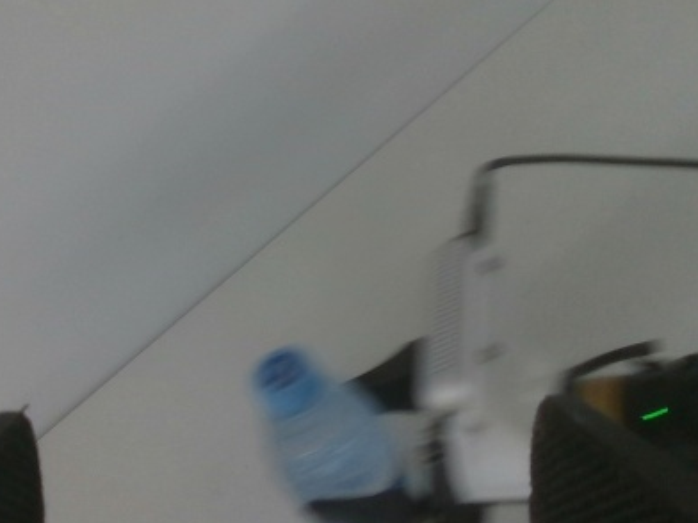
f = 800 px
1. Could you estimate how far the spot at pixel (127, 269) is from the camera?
Approx. 59.7 centimeters
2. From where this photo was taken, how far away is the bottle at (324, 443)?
Approx. 36.0 centimeters
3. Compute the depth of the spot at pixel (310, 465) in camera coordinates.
Approx. 37.1 centimeters
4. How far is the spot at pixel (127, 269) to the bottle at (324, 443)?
Approx. 29.4 centimeters
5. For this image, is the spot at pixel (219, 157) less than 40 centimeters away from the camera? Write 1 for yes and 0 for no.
0
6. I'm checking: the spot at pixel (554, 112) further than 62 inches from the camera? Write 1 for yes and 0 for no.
0
